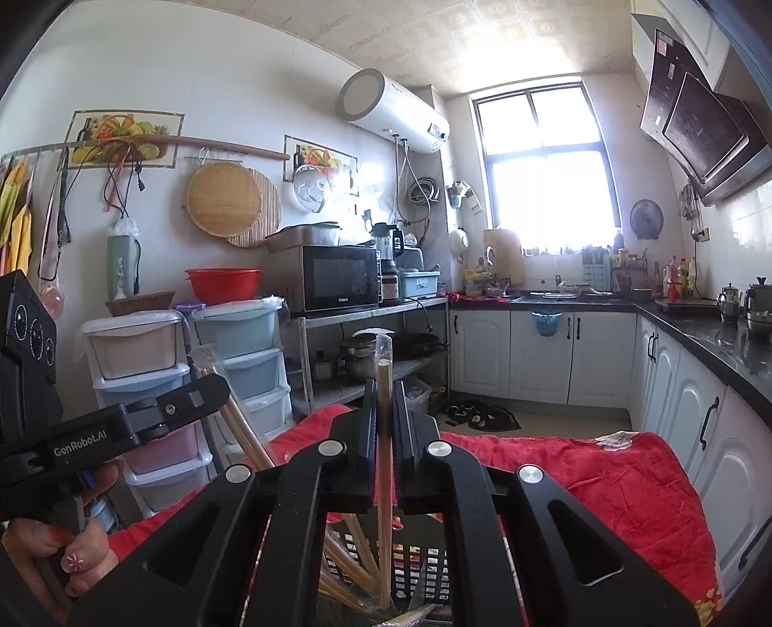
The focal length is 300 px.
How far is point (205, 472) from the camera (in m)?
0.790
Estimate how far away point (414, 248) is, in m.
2.070
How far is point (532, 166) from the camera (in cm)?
203.6
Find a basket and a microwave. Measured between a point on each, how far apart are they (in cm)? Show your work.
Basket: pixel (157, 301), depth ≈ 72.8 cm
Microwave: pixel (317, 279), depth ≈ 113.5 cm
Gap in the image plane ≈ 46.1 cm
Depth gap = 113.5 − 72.8 = 40.7 cm
Distance = √(gap in the image plane² + depth gap²) = √(46.1² + 40.7²) = 61.5 cm
